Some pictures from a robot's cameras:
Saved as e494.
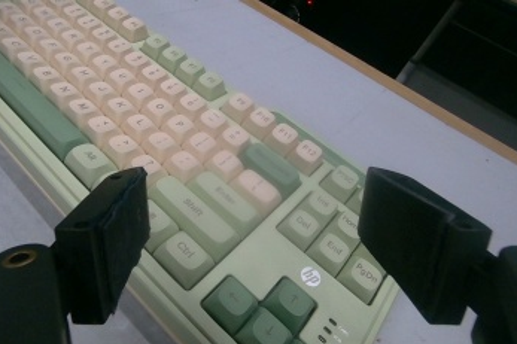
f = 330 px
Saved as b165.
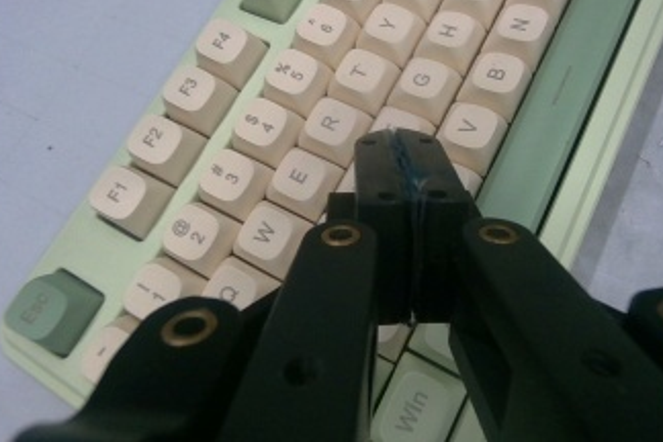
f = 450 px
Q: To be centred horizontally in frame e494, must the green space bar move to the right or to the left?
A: right
